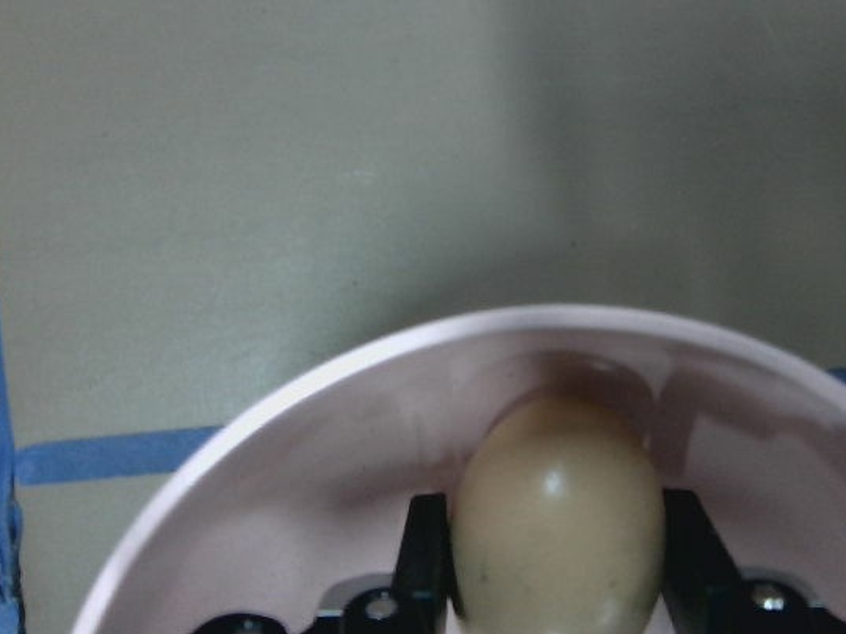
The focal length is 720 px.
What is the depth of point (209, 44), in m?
0.169
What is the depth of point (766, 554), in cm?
16.4
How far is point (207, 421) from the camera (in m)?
0.170
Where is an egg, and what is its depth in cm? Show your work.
Pixel: (558, 503)
Opposite edges: (451, 523), (663, 523)
Apparent size = 663 - 451 = 212 px
Physical size ≈ 4.1 cm
Depth = focal length · physical size / apparent size = 720 · 4.1 / 212 = 13.9 cm
